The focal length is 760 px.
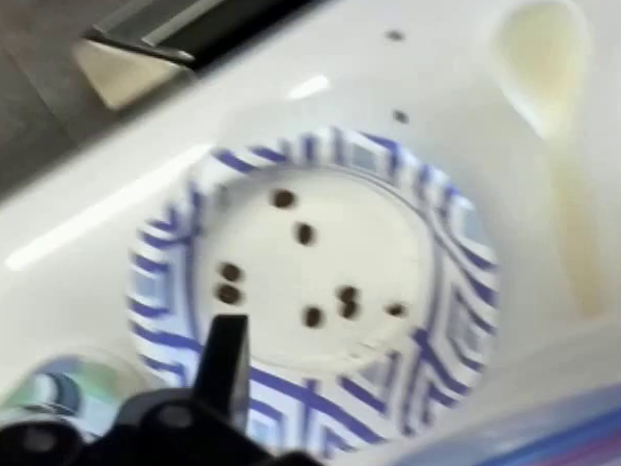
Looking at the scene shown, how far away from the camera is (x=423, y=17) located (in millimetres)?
307

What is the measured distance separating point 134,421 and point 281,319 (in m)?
0.234

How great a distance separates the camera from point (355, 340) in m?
0.343

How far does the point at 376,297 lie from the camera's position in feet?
1.107

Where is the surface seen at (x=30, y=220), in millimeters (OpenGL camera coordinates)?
(-128, 5, -348)

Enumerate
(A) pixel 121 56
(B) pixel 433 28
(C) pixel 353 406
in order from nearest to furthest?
(B) pixel 433 28, (C) pixel 353 406, (A) pixel 121 56

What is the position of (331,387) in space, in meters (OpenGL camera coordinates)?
(0.009, -0.071, -0.344)

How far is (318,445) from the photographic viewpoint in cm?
33.5

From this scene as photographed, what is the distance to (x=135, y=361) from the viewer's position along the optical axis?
366mm

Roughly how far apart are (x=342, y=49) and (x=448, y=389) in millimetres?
146

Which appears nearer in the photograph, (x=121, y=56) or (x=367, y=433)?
(x=367, y=433)

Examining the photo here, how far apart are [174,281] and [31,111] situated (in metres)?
1.097

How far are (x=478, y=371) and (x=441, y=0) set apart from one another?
0.147 metres

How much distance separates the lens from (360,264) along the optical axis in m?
0.334

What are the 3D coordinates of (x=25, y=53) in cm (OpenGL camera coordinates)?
(-47.4, 29.7, -127.7)

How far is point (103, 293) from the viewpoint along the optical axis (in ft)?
1.179

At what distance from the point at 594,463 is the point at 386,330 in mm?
114

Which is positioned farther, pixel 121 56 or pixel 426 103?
pixel 121 56

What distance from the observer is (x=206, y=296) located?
1.132 feet

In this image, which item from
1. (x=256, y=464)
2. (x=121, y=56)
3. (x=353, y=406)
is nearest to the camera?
(x=256, y=464)

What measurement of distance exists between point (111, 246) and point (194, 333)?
0.056 meters

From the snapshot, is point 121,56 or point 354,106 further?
point 121,56

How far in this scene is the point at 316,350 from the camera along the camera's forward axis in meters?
0.349
